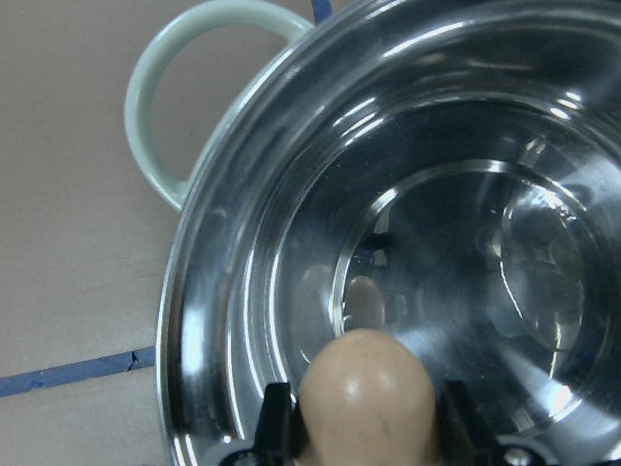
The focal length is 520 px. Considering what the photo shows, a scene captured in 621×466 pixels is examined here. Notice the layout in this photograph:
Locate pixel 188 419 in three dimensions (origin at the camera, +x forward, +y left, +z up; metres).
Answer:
(0.156, 0.036, -0.055)

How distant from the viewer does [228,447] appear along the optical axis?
13.5cm

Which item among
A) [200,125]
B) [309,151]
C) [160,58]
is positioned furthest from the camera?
[200,125]

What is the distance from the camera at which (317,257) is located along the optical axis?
231mm

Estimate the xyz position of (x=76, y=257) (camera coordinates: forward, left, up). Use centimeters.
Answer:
(28.0, 12.4, -1.3)

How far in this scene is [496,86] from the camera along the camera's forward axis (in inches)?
7.91

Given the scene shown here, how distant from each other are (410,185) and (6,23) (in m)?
0.229

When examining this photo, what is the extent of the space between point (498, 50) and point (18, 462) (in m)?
0.307

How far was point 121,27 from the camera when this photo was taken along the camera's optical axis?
0.910 feet

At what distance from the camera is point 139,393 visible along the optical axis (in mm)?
282

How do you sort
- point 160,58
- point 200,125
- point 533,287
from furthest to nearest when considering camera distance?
point 200,125 > point 533,287 > point 160,58

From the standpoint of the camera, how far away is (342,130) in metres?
0.195

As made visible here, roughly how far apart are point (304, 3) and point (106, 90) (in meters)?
0.115

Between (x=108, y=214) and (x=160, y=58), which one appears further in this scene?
(x=108, y=214)

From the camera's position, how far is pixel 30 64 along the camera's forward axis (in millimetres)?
278

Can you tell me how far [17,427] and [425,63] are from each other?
0.275 metres

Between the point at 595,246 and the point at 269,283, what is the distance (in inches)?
5.99

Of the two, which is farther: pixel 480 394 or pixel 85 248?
pixel 85 248

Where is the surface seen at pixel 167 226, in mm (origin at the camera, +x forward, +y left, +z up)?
(279, 76, 4)

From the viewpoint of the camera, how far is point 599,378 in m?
0.240

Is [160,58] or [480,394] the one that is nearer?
[160,58]

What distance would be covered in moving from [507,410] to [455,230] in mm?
88

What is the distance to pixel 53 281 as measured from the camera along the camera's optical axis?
0.281 metres
